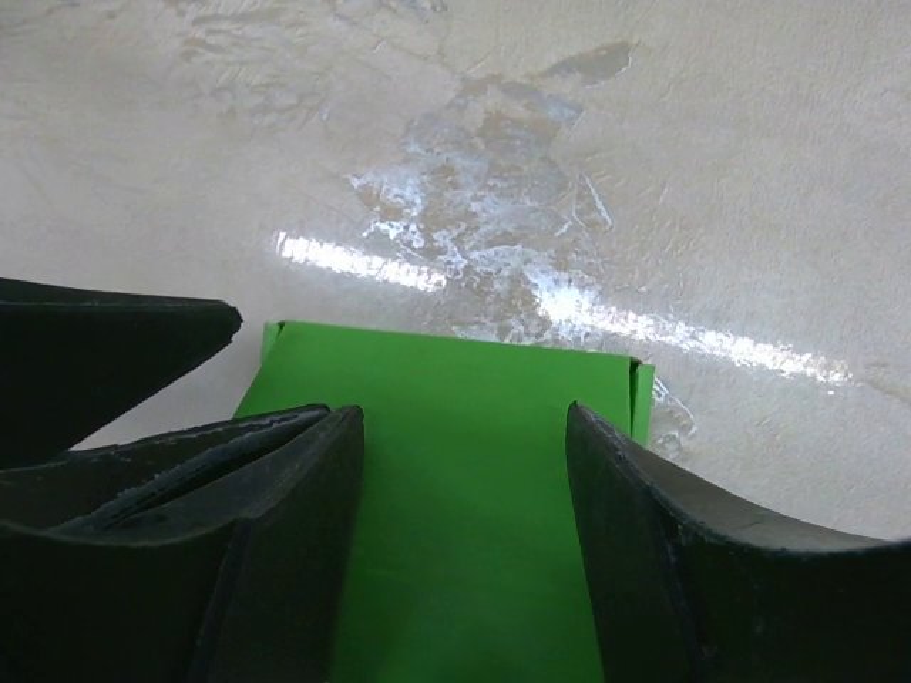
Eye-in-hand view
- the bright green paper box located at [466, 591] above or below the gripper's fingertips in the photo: Below.
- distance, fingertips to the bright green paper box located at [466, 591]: 1.7 inches.
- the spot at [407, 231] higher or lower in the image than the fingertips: Higher.
